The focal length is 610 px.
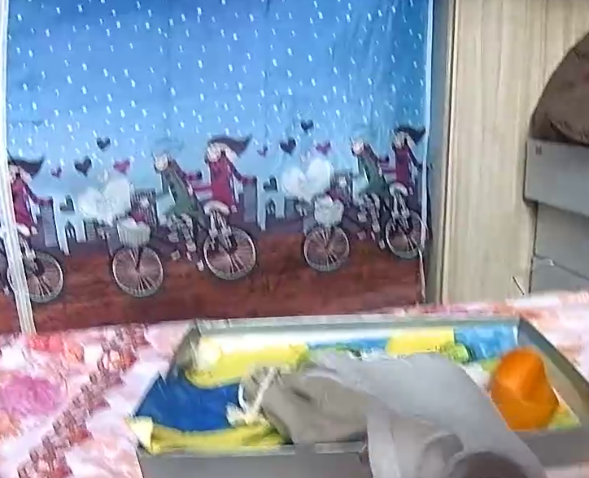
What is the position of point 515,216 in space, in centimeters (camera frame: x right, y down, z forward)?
(51.6, -6.3, 137.6)

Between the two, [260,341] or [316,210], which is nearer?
[260,341]

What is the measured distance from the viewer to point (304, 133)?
126.9cm

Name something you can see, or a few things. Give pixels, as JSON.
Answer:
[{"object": "white tissue", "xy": [439, 426]}]

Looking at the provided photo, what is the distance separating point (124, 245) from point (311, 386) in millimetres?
828

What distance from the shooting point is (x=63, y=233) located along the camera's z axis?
3.906ft

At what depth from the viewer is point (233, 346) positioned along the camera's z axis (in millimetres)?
702

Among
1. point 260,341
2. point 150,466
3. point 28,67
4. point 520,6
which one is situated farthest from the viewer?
point 520,6

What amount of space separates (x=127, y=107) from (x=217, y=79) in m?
0.19

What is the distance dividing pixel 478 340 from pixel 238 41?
32.31 inches

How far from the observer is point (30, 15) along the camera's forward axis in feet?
3.64

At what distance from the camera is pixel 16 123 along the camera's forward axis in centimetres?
113.5

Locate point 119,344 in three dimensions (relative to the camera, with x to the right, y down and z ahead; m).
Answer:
(-0.221, 0.122, 0.735)

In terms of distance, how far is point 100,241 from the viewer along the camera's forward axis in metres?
1.21

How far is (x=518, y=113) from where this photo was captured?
1321 mm

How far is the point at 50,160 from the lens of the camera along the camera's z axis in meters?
1.16

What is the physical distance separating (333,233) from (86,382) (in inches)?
30.37

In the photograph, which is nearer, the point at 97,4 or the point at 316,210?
the point at 97,4
